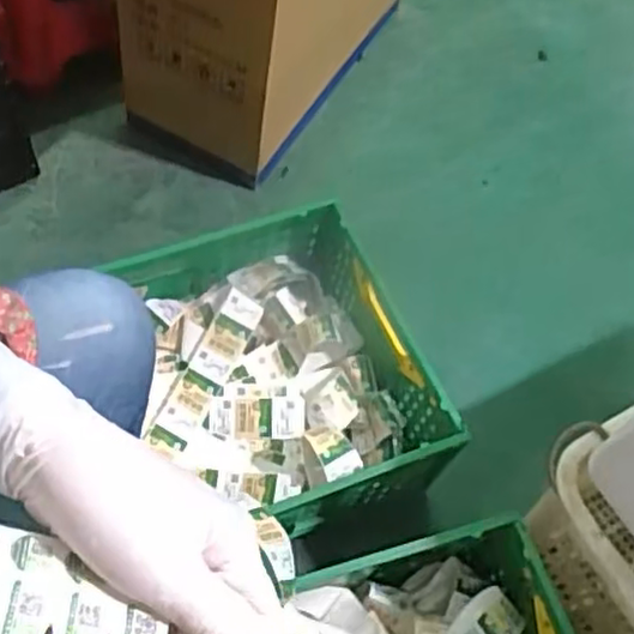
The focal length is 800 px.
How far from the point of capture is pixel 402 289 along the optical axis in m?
1.354

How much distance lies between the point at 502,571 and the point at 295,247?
0.517 metres

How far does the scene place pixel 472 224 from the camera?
4.739ft

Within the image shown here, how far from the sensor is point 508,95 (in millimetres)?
1594

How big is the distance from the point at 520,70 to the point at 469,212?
1.227ft

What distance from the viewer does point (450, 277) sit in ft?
4.545

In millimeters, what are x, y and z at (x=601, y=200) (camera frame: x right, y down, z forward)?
(498, -211, 1494)

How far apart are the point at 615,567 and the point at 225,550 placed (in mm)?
716

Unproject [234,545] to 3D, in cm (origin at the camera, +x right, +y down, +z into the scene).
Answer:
(-3.2, 8.3, 29.4)

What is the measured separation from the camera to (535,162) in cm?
152.8

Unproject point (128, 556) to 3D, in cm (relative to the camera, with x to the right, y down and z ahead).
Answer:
(-6.6, 8.2, 27.3)

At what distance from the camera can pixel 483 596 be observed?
3.359 ft

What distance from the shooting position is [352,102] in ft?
4.846

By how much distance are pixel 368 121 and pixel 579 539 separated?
0.834 meters

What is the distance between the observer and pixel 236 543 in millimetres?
295

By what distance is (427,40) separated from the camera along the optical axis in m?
1.631
